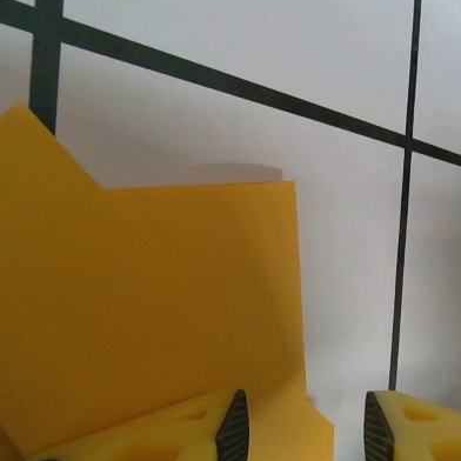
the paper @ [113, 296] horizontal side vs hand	left
